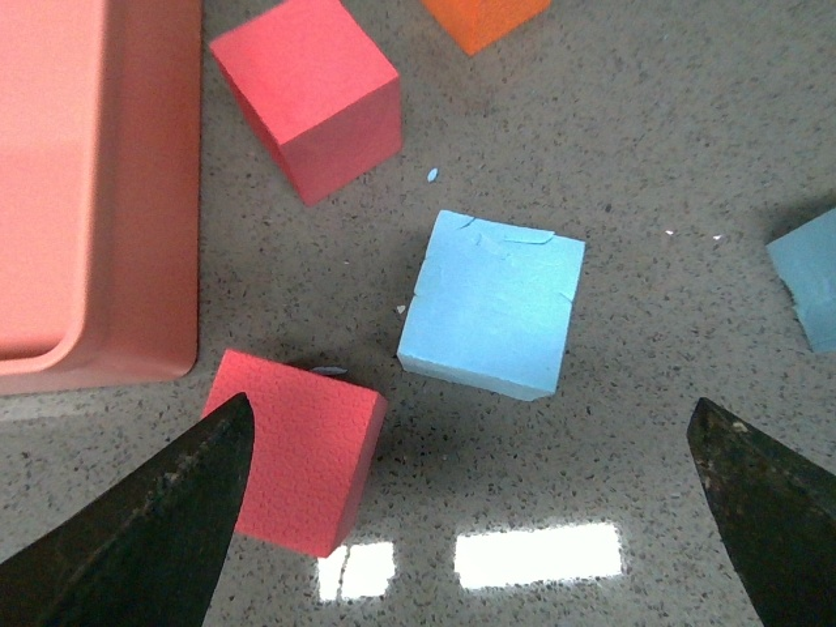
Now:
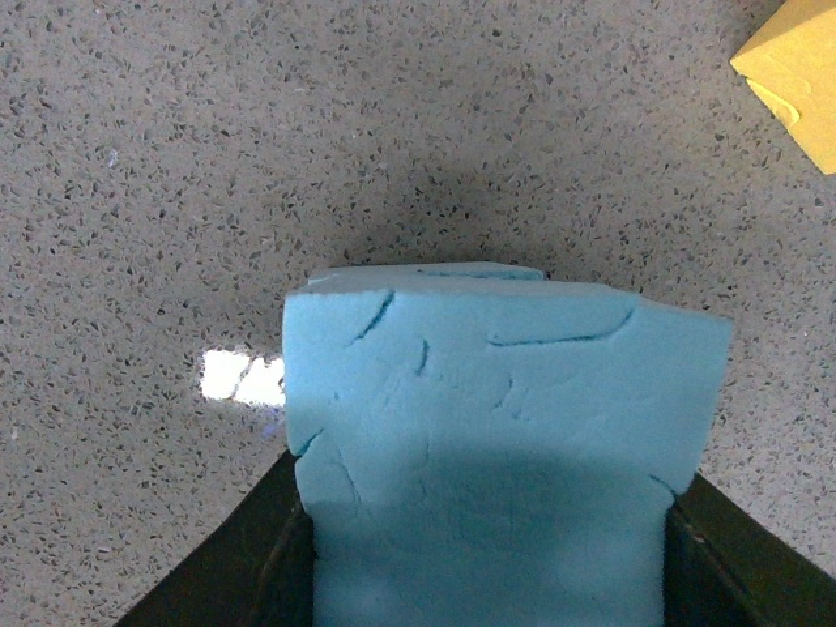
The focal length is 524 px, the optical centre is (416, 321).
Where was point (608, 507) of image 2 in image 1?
moved
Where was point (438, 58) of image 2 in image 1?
[781, 107]
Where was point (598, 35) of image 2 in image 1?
out of view
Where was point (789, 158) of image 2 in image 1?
out of view
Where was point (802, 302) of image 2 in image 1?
out of view
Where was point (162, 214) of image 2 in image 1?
[651, 233]
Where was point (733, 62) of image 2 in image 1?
out of view
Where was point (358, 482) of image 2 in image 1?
moved
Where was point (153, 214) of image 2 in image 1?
[646, 235]
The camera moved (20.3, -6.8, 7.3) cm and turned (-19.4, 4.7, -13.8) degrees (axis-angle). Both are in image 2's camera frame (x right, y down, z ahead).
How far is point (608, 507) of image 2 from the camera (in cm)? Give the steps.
Same point in image 1: it moved, so can't triangulate
Estimated depth ≈ 7.2 cm
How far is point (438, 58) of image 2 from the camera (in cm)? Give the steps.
Same point in image 1: (781, 107)
Lens distortion: small
Without the rotation = (781, 107) rotated by (19.4, -4.7, 13.8) degrees = (848, -7)
Disparity in x = 848 - 438 = 410 px
Pixels from centre = 848 - 416 = 432 px
Depth = (focal length × move right - pixels from centre × move ahead) / disparity = (524 × 20.3 - 432 × 7.3) / 410 = (10637.2 - 3153.6) / 410 = 7483.6 / 410 = 18.3 cm
